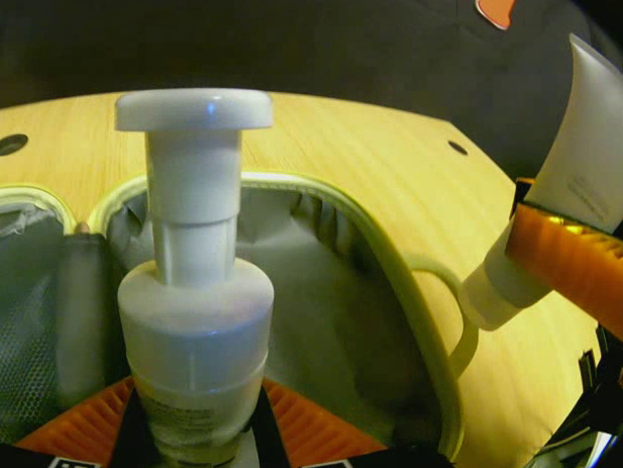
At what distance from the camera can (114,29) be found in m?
0.30

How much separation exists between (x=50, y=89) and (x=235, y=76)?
0.987ft

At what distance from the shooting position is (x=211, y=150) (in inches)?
2.79

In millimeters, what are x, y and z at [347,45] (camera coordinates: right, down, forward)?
(98, -375, 492)

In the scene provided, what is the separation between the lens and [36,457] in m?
0.04

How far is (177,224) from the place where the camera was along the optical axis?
2.98 inches

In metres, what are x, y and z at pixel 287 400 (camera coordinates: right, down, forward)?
(-0.005, 0.076, 0.117)

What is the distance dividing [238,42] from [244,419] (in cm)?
52.1

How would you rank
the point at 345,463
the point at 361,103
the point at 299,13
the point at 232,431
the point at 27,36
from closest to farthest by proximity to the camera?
the point at 345,463 < the point at 232,431 < the point at 27,36 < the point at 299,13 < the point at 361,103

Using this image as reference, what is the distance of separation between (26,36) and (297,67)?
43.5cm

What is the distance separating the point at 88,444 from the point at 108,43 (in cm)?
50.2

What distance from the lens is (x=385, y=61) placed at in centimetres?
55.9

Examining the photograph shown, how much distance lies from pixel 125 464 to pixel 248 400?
0.05 metres

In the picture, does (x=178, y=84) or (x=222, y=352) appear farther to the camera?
(x=178, y=84)

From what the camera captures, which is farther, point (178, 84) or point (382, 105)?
point (382, 105)

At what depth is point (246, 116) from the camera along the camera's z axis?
2.79 inches

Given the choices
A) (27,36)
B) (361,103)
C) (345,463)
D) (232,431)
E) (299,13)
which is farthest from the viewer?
(361,103)

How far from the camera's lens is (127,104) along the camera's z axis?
2.47 inches

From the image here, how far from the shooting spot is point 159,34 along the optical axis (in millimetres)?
340

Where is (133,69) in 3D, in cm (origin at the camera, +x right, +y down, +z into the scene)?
(-23.9, -29.2, 37.5)

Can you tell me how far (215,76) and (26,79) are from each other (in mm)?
302

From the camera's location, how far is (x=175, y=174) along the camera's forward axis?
0.230 ft

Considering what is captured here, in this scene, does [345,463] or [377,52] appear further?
[377,52]
